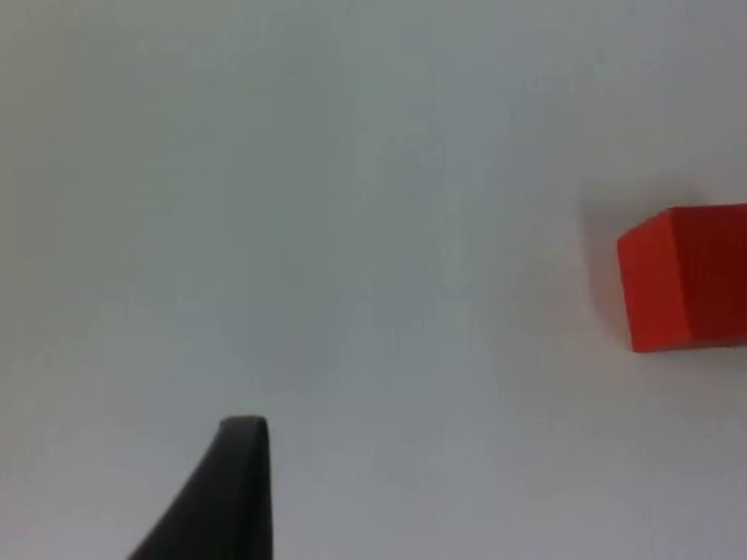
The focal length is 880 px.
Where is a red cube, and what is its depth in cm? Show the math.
Position in the image: (685, 279)
Endpoints: (681, 206), (689, 348)
Apparent span = √((689 - 681)² + (348 - 206)²) = 142 px
True span ≈ 5.1 cm
Depth = focal length × true span / apparent span = 880 × 5.1 / 142 = 31.6 cm
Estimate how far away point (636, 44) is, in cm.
39.9
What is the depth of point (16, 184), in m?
0.371
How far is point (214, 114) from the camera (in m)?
0.382
